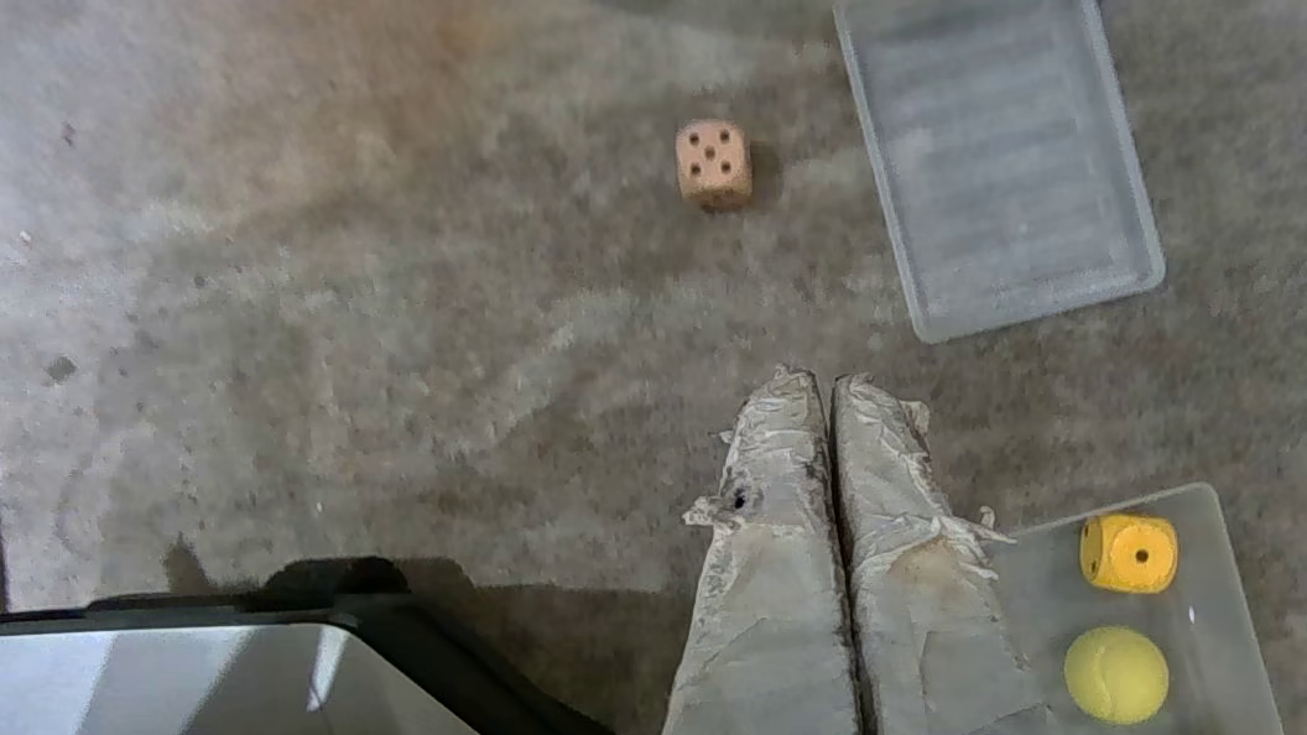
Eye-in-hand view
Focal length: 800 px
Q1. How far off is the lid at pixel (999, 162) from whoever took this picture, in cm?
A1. The camera sees the lid at pixel (999, 162) at a depth of 58.9 cm.

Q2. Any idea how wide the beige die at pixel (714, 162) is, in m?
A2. The span of the beige die at pixel (714, 162) from edge to edge is 0.053 m.

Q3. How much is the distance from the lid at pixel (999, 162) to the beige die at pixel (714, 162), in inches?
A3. From the lid at pixel (999, 162) to the beige die at pixel (714, 162) it is 8.4 in.

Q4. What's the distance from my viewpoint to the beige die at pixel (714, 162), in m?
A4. The beige die at pixel (714, 162) has a depth from the camera of 0.559 m.

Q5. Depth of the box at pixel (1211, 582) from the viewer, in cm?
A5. The estimated depth of the box at pixel (1211, 582) from the camera is 53.0 cm.

